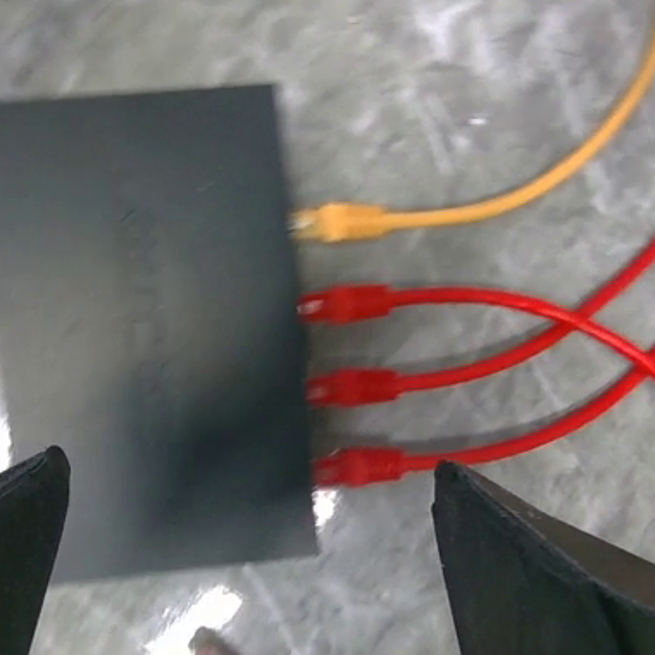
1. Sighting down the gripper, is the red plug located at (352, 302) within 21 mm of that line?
no
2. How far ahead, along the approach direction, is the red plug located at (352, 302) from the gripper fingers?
Estimated 3.6 in.
